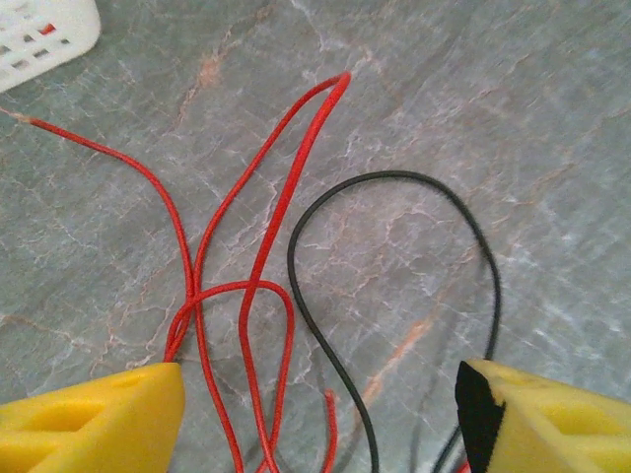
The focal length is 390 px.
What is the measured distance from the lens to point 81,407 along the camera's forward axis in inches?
2.84

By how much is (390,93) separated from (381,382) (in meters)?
0.143

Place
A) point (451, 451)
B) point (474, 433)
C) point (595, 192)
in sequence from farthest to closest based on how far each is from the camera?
1. point (595, 192)
2. point (451, 451)
3. point (474, 433)

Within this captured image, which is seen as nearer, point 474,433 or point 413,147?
point 474,433

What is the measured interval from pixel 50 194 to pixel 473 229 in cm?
20.7

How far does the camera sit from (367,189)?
7.51 inches

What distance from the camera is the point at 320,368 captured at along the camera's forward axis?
175mm

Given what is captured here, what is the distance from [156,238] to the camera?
185mm

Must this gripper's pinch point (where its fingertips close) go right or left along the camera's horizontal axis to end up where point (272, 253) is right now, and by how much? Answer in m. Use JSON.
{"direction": "left", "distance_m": 0.019}

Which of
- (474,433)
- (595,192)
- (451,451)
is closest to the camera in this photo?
(474,433)

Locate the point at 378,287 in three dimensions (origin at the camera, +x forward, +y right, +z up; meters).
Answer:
(0.182, 0.032, -0.023)

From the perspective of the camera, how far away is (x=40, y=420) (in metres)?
0.069

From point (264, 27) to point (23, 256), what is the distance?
0.551ft

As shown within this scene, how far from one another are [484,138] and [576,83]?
2.38 inches

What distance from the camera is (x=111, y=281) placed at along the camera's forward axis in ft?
0.594

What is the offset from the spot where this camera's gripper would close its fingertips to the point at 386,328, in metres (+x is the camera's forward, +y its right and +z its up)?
(0.085, 0.034, -0.007)

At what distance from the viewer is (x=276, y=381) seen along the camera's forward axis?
17.4 cm

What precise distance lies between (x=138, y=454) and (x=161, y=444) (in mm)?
10

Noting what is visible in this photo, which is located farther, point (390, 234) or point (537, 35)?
point (537, 35)

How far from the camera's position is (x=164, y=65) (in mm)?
202

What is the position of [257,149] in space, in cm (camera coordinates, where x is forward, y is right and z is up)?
(19.4, -2.6, 4.4)

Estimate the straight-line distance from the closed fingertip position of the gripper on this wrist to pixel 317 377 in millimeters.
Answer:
85

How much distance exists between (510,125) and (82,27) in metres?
0.216

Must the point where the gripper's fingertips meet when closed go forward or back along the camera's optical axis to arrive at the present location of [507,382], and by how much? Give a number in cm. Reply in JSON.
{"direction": "back", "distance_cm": 1.7}

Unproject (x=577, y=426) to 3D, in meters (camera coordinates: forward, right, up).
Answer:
(0.070, 0.048, -0.034)

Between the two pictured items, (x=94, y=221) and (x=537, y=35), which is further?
(x=537, y=35)

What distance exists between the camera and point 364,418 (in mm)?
162
